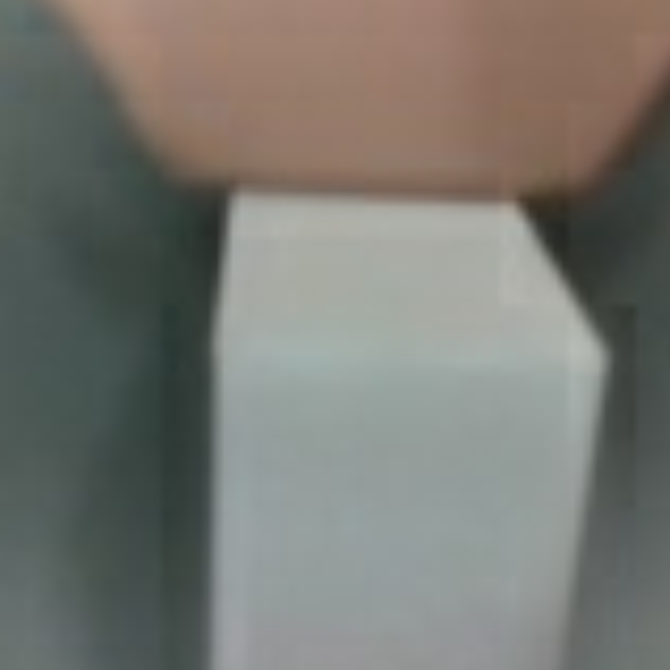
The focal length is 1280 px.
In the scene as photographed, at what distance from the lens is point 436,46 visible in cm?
8.3

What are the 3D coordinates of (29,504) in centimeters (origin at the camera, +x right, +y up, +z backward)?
(-2.7, -1.5, -11.4)

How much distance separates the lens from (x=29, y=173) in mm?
104

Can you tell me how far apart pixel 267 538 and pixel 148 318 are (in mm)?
44

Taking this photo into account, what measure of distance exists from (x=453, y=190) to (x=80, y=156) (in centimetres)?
3.3

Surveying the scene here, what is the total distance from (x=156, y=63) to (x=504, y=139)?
0.02m

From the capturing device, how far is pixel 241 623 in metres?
0.07

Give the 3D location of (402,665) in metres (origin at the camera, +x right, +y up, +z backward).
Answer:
(0.004, -0.018, -0.070)

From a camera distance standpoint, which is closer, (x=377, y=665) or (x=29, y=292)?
(x=377, y=665)

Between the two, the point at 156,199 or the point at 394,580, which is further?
the point at 156,199

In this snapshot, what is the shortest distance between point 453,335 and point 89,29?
3.4 centimetres

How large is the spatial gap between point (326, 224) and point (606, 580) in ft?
0.18

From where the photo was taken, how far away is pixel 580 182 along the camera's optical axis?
0.286 ft

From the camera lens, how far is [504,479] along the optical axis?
0.07m

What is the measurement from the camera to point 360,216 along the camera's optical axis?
0.08 metres

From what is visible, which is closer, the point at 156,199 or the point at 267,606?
the point at 267,606

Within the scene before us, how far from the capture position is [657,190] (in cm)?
10.6

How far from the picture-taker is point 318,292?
70mm

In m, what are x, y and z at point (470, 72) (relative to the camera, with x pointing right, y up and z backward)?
(0.009, 0.017, -0.084)

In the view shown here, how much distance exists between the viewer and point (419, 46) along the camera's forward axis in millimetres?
83

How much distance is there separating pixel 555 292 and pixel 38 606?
6.6 centimetres
